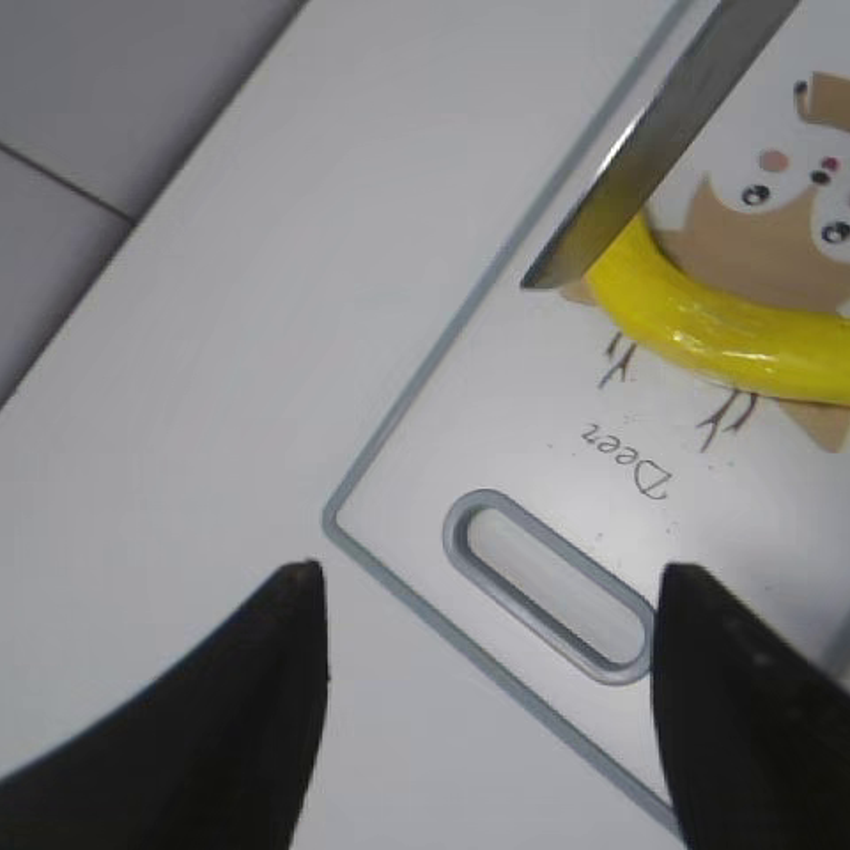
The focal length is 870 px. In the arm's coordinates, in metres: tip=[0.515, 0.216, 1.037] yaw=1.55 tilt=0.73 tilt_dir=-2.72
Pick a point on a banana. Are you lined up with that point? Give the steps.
Banana: at (799, 355)
Going straight down, the gripper lands at: (709, 650)
Offset right in the picture ~ 0.046 m
Offset up in the picture ~ 0.109 m
Picture right, in the arm's axes = (cos(yaw), sin(yaw)) = (cos(1.55), sin(1.55)) = (0.021, 1.000)
Picture up, in the arm's axes = (-sin(yaw), cos(yaw)) = (-1.000, 0.021)
Move = offset right * picture right + offset up * picture up = 0.046 * (0.021, 1.000) + 0.109 * (-1.000, 0.021) = (-0.108, 0.048) m
Target = tip + move = (0.515, 0.216) + (-0.108, 0.048) = (0.407, 0.264) m
Distance to move = sqrt((-0.108)**2 + 0.048**2) = 0.118 m
Lined up (within 0.02 m)? 0.118 >= 0.02, so no
